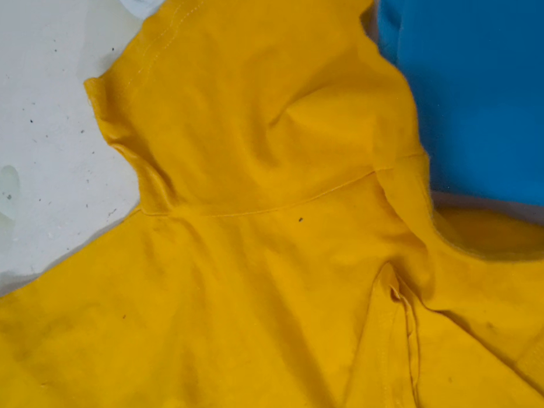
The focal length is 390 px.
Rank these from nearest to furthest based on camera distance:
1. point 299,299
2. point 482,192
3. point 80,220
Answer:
point 482,192 < point 299,299 < point 80,220

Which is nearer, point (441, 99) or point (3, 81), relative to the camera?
point (441, 99)

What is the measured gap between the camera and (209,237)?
9.47 inches

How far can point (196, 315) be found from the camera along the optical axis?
25.4cm

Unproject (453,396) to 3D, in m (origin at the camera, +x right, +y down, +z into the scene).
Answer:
(0.094, 0.095, 0.186)

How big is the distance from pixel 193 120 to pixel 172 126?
1.4cm

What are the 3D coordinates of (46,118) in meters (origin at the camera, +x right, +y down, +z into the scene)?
(-0.136, -0.050, 0.297)

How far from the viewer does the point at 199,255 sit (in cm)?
24.9

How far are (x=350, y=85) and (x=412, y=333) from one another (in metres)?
0.120

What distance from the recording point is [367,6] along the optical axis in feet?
0.609

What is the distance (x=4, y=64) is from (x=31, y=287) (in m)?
0.136

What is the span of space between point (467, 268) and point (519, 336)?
0.149ft

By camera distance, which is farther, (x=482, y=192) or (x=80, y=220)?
(x=80, y=220)

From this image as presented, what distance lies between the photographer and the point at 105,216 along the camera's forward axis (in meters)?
0.284

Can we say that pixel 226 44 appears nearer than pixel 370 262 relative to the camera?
No

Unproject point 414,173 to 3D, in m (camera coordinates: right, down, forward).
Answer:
(0.052, -0.010, 0.135)

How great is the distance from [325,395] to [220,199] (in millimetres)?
119

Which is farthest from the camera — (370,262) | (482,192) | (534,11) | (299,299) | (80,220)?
(80,220)

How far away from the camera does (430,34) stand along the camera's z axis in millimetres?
143

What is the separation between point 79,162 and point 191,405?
15.9 cm

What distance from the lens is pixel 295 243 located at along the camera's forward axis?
0.218 metres

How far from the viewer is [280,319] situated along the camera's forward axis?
0.738ft

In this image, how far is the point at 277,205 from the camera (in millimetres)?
221
